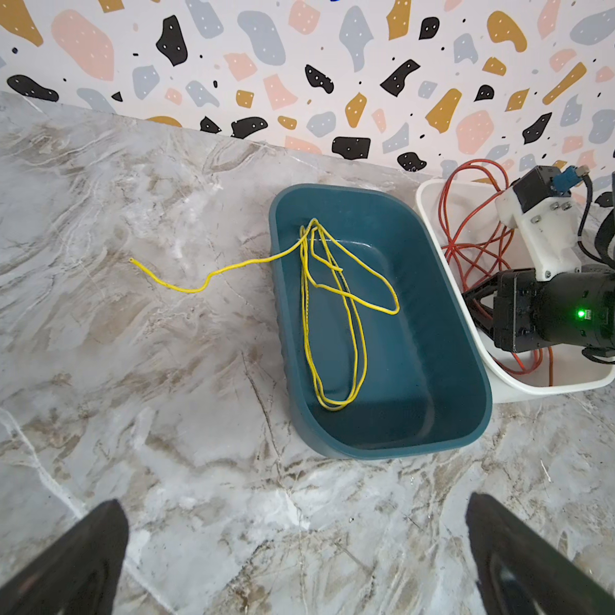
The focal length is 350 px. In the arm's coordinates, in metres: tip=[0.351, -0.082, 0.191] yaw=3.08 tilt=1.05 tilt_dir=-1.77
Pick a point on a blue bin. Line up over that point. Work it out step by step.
Blue bin: at (422, 406)
Going straight down, the gripper lands at: (232, 549)
Error right in the picture ≈ 0.166 m
Error up in the picture ≈ 0.106 m
Picture right, in the arm's axes = (cos(yaw), sin(yaw)) = (cos(3.08), sin(3.08)) = (-0.998, 0.062)
Picture up, in the arm's axes = (-sin(yaw), cos(yaw)) = (-0.062, -0.998)
Move = error right * picture right + error up * picture up = 0.166 * (-0.998, 0.062) + 0.106 * (-0.062, -0.998) = (-0.172, -0.095) m
Target = tip + move = (0.351, -0.082) + (-0.172, -0.095) = (0.179, -0.177) m
Distance to move = sqrt((-0.172)^2 + (-0.095)^2) = 0.196 m
Lined up before the move (within 0.02 m)? 0.196 >= 0.02, so no
